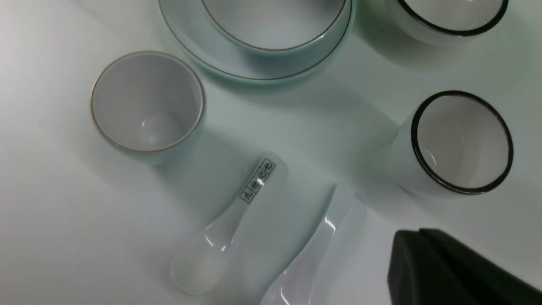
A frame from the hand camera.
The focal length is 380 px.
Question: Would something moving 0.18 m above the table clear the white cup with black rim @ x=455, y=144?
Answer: yes

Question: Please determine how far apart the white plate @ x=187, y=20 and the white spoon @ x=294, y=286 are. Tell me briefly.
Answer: Just about 0.256 m.

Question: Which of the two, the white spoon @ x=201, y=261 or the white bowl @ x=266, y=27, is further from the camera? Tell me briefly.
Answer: The white bowl is deeper.

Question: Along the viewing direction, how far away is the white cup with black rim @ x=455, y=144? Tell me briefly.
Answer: That's 0.315 m.

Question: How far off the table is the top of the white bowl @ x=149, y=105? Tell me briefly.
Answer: Its top is 0.081 m up.

